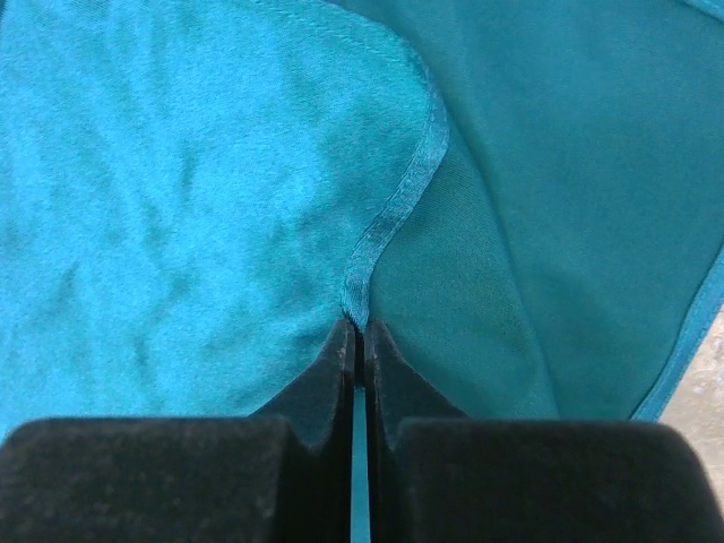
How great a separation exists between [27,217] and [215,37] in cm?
7.7

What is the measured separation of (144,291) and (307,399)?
0.088 meters

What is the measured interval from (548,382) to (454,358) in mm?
32

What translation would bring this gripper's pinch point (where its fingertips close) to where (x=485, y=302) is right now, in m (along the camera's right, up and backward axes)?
(0.039, 0.008, -0.001)

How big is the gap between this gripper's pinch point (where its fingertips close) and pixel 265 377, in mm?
34

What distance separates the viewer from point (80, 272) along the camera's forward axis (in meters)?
0.149

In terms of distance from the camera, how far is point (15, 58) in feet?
0.456

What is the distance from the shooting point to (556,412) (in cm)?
15.6

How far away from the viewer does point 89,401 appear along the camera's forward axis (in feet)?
0.510

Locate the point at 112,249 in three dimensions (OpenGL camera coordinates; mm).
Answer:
(-75, 7, -148)

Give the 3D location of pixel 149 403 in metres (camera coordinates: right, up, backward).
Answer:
(-0.068, -0.042, -0.156)

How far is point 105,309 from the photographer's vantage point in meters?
0.151

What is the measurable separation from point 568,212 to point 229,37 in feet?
0.366

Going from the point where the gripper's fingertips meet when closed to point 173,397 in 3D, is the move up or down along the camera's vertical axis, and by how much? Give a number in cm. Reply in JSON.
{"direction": "down", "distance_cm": 2.2}

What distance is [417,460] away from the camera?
0.108 feet

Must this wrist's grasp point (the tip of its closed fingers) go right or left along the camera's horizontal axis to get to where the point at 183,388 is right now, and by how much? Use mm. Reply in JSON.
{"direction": "left", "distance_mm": 56}

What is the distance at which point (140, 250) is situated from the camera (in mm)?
148

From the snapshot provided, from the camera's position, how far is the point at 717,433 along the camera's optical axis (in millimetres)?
162

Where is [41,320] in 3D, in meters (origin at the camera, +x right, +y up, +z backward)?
(-0.099, -0.015, -0.151)

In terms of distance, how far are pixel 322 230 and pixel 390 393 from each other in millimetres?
69

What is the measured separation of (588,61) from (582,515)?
14.7 cm

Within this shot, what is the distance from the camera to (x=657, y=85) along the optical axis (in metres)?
0.144
